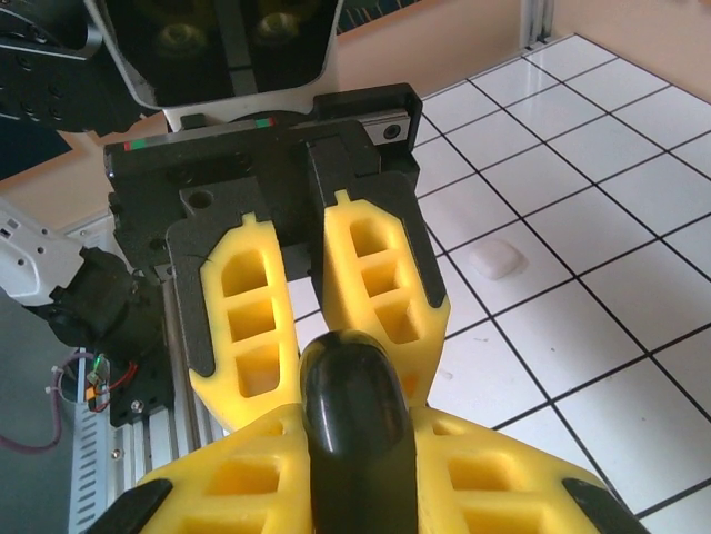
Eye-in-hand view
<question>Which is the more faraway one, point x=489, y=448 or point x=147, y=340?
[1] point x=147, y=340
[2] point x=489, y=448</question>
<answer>1</answer>
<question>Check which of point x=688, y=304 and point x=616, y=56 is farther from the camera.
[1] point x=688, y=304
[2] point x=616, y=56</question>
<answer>2</answer>
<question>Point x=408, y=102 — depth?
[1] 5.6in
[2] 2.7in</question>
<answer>1</answer>
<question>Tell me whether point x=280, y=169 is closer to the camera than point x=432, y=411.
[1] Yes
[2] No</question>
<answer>2</answer>
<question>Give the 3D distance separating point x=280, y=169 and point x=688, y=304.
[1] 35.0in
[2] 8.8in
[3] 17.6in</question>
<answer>3</answer>
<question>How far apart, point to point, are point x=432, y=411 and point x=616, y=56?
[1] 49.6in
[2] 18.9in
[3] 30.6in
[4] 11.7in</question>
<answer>3</answer>
